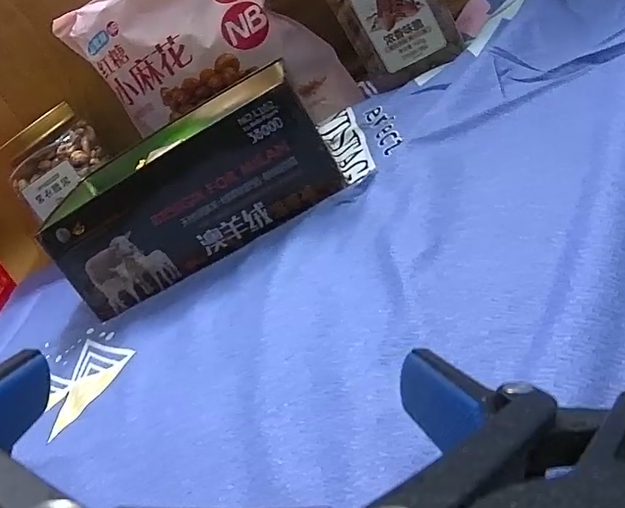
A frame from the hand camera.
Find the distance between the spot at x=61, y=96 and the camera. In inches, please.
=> Roughly 22.3in.
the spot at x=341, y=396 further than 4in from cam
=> yes
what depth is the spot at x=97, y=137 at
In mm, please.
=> 593mm, roughly.
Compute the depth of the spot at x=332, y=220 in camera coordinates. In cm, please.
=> 33.1cm or so.
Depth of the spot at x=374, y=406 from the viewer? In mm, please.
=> Looks like 206mm.
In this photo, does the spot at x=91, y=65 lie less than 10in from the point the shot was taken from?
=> no
